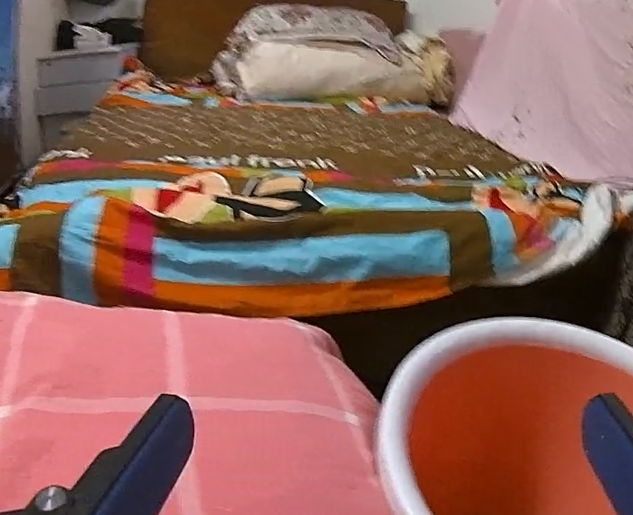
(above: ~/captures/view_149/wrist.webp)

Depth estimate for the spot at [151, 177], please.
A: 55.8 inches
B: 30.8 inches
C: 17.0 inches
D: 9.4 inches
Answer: B
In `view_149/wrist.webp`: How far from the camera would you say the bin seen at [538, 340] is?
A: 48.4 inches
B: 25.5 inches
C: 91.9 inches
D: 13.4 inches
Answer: D
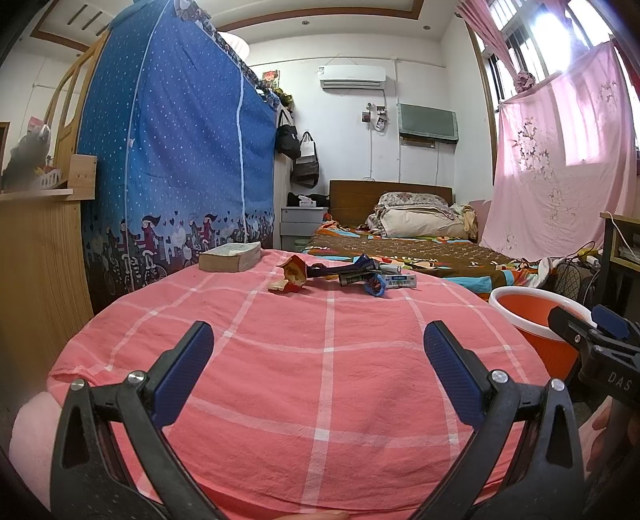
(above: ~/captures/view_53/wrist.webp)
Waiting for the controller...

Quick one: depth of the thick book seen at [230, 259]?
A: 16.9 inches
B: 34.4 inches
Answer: A
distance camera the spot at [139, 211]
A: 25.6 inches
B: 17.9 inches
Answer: A
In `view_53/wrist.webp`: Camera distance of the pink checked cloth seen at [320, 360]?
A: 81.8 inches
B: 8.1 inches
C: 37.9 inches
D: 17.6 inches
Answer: B
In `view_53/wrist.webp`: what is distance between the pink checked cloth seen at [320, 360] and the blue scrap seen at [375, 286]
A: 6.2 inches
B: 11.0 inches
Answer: A
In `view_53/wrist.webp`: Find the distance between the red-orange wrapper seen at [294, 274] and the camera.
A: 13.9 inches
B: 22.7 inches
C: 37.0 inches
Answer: A
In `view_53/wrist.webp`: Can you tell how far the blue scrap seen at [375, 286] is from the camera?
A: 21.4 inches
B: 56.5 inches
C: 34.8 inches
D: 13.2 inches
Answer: D
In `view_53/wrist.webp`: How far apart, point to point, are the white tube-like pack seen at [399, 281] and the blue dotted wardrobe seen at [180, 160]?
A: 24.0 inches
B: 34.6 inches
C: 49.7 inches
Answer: B
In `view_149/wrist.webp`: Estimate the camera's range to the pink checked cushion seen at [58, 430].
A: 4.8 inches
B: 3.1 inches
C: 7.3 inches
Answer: C
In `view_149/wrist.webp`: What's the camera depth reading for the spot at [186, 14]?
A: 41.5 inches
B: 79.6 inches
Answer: B
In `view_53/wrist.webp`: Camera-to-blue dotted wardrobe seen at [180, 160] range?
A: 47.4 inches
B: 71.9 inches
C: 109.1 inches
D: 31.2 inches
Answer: D
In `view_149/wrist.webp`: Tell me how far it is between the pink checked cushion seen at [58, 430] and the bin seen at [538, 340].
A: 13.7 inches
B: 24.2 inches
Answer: A
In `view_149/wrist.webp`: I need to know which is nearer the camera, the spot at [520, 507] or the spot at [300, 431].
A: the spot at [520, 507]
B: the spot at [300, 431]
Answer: B
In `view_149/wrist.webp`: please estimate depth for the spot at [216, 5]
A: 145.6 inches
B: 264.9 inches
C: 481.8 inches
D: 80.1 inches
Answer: D
